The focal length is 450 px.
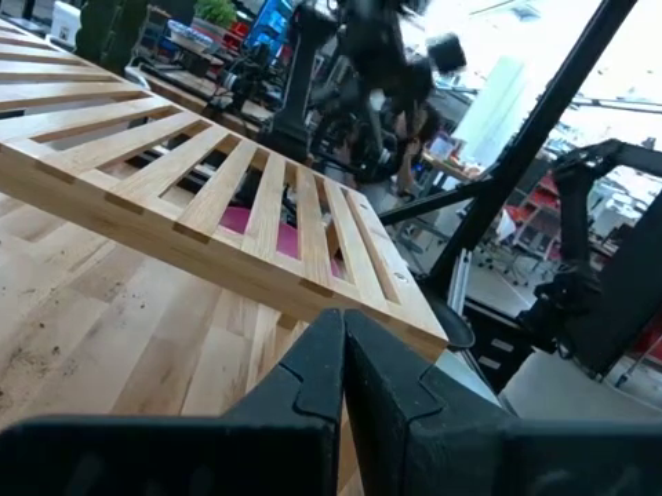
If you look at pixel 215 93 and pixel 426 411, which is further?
pixel 215 93

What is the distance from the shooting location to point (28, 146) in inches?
6.75

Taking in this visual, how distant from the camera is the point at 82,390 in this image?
30.0cm

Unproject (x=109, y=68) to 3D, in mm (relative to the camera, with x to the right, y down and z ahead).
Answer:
(-289, -235, 564)

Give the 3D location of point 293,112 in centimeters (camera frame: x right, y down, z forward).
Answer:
(-6.1, -21.5, 70.5)

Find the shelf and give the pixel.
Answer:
(208, 181)

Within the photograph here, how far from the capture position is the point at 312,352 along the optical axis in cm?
7.9

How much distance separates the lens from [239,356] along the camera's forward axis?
0.42m

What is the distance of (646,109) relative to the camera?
15.408 feet

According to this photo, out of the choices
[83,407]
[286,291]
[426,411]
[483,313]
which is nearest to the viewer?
[426,411]

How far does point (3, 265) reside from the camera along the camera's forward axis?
36.8 cm

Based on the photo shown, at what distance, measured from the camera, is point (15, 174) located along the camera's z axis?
16.6cm

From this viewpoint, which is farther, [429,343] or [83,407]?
[83,407]

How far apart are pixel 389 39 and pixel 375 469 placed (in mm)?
522

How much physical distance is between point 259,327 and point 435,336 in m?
0.32

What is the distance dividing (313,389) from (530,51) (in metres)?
5.63

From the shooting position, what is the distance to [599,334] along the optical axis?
907 mm

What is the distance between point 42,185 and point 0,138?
2.3cm
